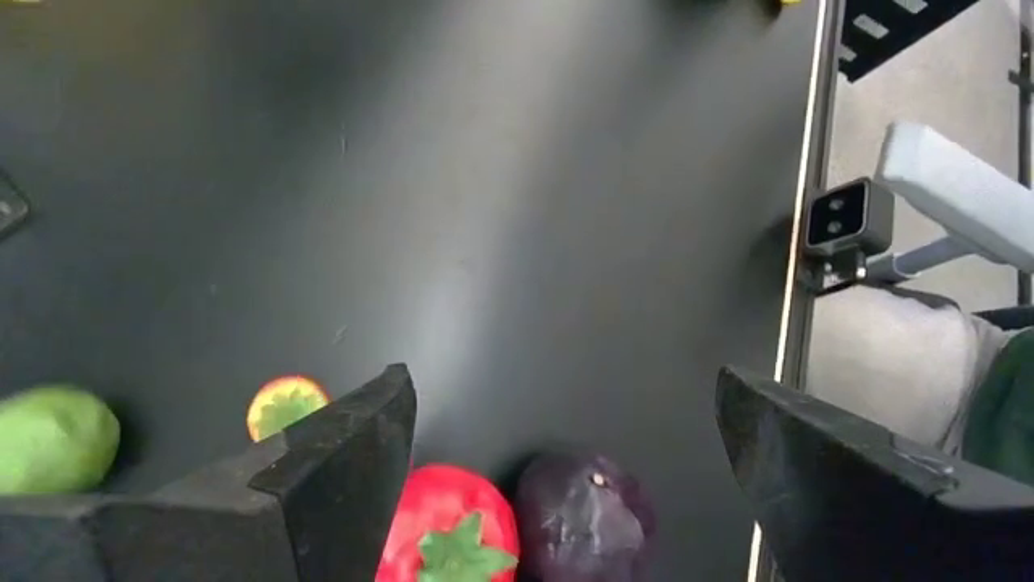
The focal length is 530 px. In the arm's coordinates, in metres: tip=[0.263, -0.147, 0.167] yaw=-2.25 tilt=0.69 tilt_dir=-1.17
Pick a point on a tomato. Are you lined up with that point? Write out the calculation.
Tomato: at (449, 544)
Where the gripper would land, going straight down: (419, 411)
Gap right in the picture ≈ 0.002 m
Gap up in the picture ≈ -0.051 m
Picture right, in the arm's axes = (cos(yaw), sin(yaw)) = (cos(-2.25), sin(-2.25)) = (-0.628, -0.778)
Picture up, in the arm's axes = (-sin(yaw), cos(yaw)) = (0.778, -0.628)
Move = gap right * picture right + gap up * picture up = 0.002 * (-0.628, -0.778) + (-0.051) * (0.778, -0.628) = (-0.041, 0.030) m
Goal = tip + move = (0.263, -0.147) + (-0.041, 0.030) = (0.222, -0.117) m
Distance to move = sqrt((-0.041)^2 + 0.030^2) = 0.051 m
Lined up (within 0.02 m)? 0.051 >= 0.02, so no
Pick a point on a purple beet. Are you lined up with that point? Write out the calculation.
Purple beet: at (587, 524)
Where the gripper would land, going straight down: (419, 411)
Gap right in the picture ≈ 0.064 m
Gap up in the picture ≈ -0.049 m
Picture right, in the arm's axes = (cos(yaw), sin(yaw)) = (cos(-2.25), sin(-2.25)) = (-0.628, -0.778)
Picture up, in the arm's axes = (-sin(yaw), cos(yaw)) = (0.778, -0.628)
Move = gap right * picture right + gap up * picture up = 0.064 * (-0.628, -0.778) + (-0.049) * (0.778, -0.628) = (-0.078, -0.019) m
Goal = tip + move = (0.263, -0.147) + (-0.078, -0.019) = (0.185, -0.166) m
Distance to move = sqrt((-0.078)^2 + (-0.019)^2) = 0.080 m
Lined up (within 0.02 m)? 0.080 >= 0.02, so no
